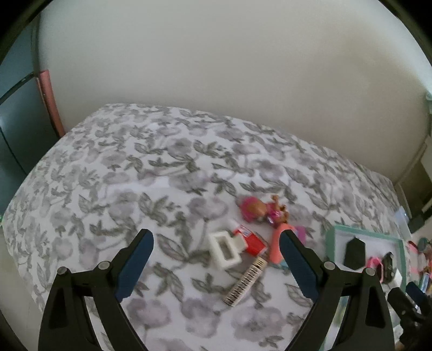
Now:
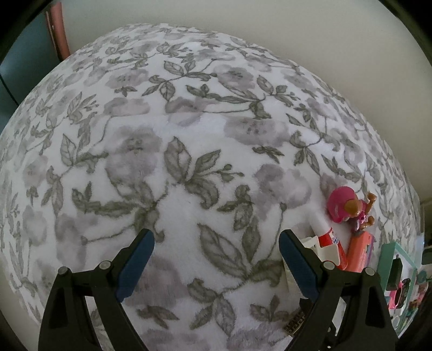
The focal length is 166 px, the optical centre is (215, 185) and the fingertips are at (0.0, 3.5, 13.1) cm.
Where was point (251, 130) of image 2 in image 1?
[184, 180]
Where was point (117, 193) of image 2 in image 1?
[115, 223]
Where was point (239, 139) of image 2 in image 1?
[178, 187]
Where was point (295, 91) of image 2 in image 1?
[223, 143]
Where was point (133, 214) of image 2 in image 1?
[124, 233]
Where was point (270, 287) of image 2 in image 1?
[203, 267]
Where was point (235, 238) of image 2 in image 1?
[176, 239]
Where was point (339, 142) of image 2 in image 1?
[254, 169]
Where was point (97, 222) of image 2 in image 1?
[105, 239]
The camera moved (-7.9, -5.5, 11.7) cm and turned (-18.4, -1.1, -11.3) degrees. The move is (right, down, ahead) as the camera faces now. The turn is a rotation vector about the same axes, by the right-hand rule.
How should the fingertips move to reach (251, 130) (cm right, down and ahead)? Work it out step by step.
Same point in image 1: (184, 180)
Lens distortion: small
Corrected for the turn = (184, 180) rotated by (18.4, 1.1, 11.3) degrees = (192, 118)
Disparity in x = 192 - 251 = -59 px
Pixels from centre = 192 - 215 = -23 px
Depth = (focal length · move right - pixels from centre · move ahead) / disparity = (166 · (-7.9) - (-23) · 11.7) / (-59) = (-1311.4 - (-269.1)) / (-59) = -1042.3 / (-59) = 17.7 cm
Right of the camera ≈ 4.1 cm
Down from the camera ≈ -6.2 cm
From the fingertips = (right, down, depth) - fingertips = (4.1, -6.2, 17.7) - (0.0, 3.5, 13.1) = (4.1, -9.7, 4.6) cm
Would the fingertips close on that exact spot? no
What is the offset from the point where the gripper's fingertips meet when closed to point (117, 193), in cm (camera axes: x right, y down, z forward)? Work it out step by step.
Same point in image 1: (115, 223)
Lens distortion: too large to triangulate
Estimated depth ≈ 13.3 cm
Right of the camera ≈ -9.0 cm
Down from the camera ≈ 0.7 cm
From the fingertips = (right, down, depth) - fingertips = (-9.0, 0.7, 13.3) - (0.0, 3.5, 13.1) = (-9.0, -2.8, 0.2) cm
Would the fingertips close on that exact spot? no
